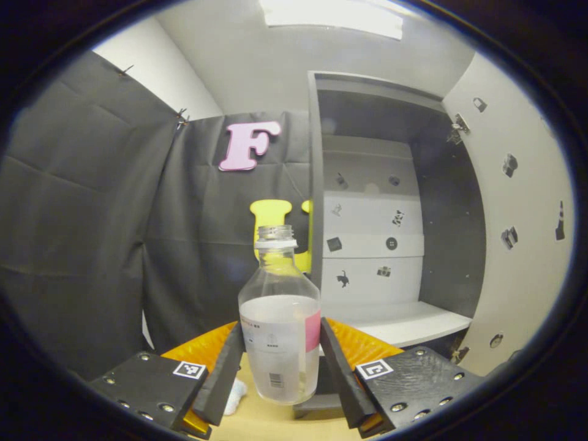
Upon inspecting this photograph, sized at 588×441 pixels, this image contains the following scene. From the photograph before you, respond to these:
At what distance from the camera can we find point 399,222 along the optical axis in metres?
0.55

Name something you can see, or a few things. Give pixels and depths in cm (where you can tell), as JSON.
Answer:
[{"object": "open cabinet", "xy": [381, 245], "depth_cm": 54.2}, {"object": "bottle", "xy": [279, 331], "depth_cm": 10.1}, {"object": "table", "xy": [259, 422]}]

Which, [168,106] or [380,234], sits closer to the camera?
[380,234]

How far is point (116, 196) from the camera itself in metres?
0.57

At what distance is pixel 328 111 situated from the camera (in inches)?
18.19

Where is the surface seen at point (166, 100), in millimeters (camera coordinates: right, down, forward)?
(-1110, -1239, 1152)

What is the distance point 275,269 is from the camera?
123 mm

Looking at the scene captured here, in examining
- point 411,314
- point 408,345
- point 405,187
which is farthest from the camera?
point 405,187

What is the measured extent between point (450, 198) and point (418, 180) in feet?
0.64

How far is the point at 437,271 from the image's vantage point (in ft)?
1.40

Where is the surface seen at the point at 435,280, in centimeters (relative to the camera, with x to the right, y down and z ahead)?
(40.8, 19.0, 43.1)

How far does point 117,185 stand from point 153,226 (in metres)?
0.29

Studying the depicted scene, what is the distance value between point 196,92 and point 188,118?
45.85 inches

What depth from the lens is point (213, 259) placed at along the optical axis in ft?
2.43

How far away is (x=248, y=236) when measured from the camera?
75.9 cm

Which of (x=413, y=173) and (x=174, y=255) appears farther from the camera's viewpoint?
(x=174, y=255)

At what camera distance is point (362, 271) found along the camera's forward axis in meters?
0.53

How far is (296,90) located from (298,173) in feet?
6.50
